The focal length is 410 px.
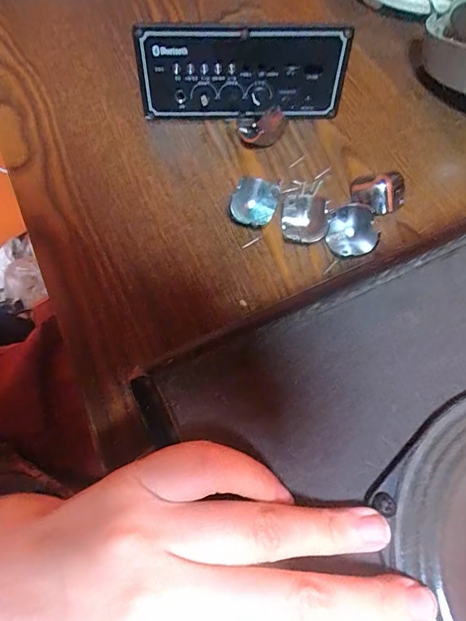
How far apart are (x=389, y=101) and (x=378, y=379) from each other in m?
0.27

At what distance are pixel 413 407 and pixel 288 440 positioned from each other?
0.05 metres

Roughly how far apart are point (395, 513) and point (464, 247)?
116 mm

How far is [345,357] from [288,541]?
0.231 ft

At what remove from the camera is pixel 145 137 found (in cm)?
30.6

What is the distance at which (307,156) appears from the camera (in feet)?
1.01

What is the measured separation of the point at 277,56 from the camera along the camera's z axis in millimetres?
280

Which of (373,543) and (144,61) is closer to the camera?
(373,543)

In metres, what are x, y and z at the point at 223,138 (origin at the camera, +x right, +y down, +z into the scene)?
(-0.007, -0.129, 0.312)

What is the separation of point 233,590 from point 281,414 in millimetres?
59

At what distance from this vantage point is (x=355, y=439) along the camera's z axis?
153 millimetres

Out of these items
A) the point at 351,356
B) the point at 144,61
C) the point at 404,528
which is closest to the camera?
the point at 404,528

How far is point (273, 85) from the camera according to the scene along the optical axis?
0.973ft

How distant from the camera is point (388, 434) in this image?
0.15 meters

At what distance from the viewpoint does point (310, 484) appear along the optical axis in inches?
5.75

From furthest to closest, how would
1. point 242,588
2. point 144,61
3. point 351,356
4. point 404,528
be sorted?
point 144,61 → point 351,356 → point 404,528 → point 242,588

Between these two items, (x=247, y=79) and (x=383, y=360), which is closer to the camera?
(x=383, y=360)

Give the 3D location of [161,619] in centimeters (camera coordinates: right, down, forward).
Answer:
(-1.9, 8.0, 10.7)

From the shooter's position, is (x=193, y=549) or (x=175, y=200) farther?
(x=175, y=200)

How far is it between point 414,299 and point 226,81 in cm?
21.0

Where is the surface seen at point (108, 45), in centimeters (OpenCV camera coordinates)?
(-13.3, -28.3, 44.3)

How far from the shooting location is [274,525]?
124mm

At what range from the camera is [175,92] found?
0.29 m
